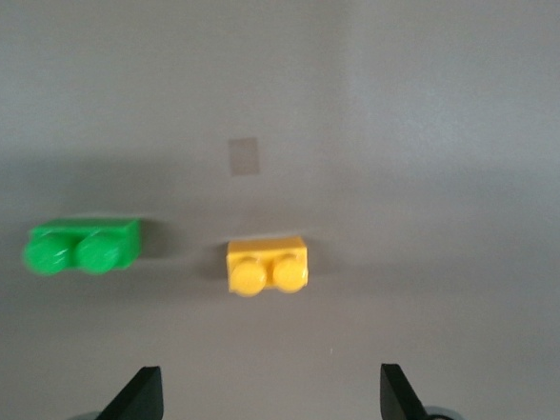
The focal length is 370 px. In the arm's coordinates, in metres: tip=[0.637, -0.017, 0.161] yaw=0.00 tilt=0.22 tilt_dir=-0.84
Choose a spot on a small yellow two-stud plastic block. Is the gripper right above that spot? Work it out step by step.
Small yellow two-stud plastic block: at (260, 264)
Spot straight below the gripper: (258, 273)
Error right in the picture ≈ 0.002 m
Error up in the picture ≈ 0.006 m
Picture right, in the arm's axes = (cos(yaw), sin(yaw)) = (cos(0.00), sin(0.00)) = (1.000, 0.000)
Picture up, in the arm's axes = (-sin(yaw), cos(yaw)) = (0.000, 1.000)
Move = error right × picture right + error up × picture up = 0.002 × (1.000, 0.000) + 0.006 × (0.000, 1.000) = (0.002, 0.006) m
New position = tip + move = (0.637, -0.017) + (0.002, 0.006) = (0.639, -0.011) m
Distance to move = √(0.002² + 0.006²) = 0.006 m
Lined up (within 0.02 m)? 0.006 < 0.02, so yes
